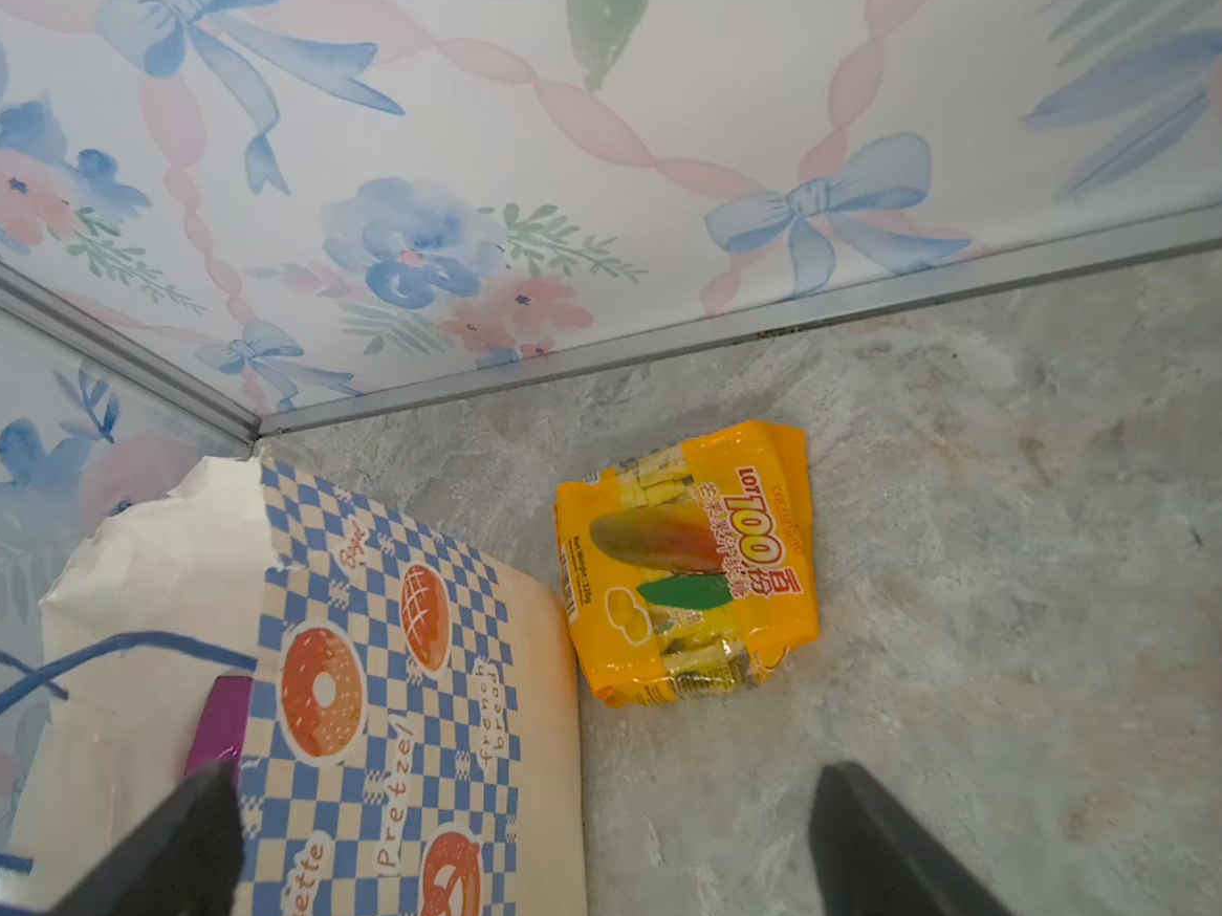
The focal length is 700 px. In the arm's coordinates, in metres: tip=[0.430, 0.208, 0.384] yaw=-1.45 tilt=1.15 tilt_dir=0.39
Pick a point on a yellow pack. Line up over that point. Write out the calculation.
Yellow pack: pixel (690, 526)
Going straight down, the gripper lands at: (916, 901)
Error right in the picture ≈ -0.074 m
Error up in the picture ≈ 0.185 m
Picture right, in the arm's axes = (cos(yaw), sin(yaw)) = (cos(-1.45), sin(-1.45)) = (0.121, -0.993)
Picture up, in the arm's axes = (-sin(yaw), cos(yaw)) = (0.993, 0.121)
Move = error right * picture right + error up * picture up = -0.074 * (0.121, -0.993) + 0.185 * (0.993, 0.121) = (0.175, 0.096) m
Target = tip + move = (0.430, 0.208) + (0.175, 0.096) = (0.605, 0.304) m
Distance to move = sqrt(0.175^2 + 0.096^2) = 0.200 m
Lined up before the move (within 0.02 m)? 0.200 >= 0.02, so no
